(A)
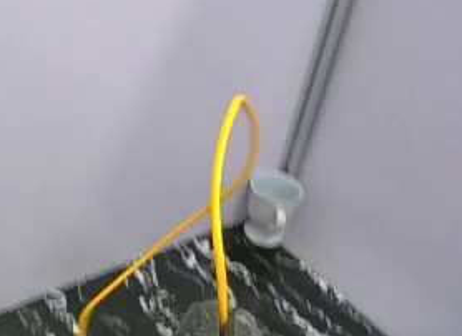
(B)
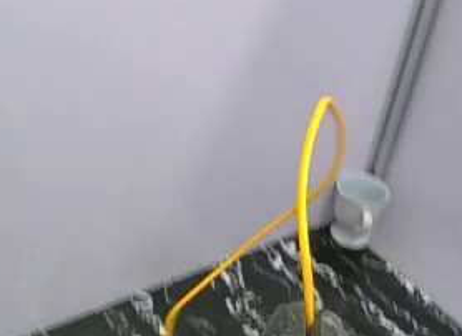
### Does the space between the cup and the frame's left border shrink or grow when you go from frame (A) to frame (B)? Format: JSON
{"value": "grow"}

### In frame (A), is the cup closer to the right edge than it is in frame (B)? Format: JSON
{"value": "no"}

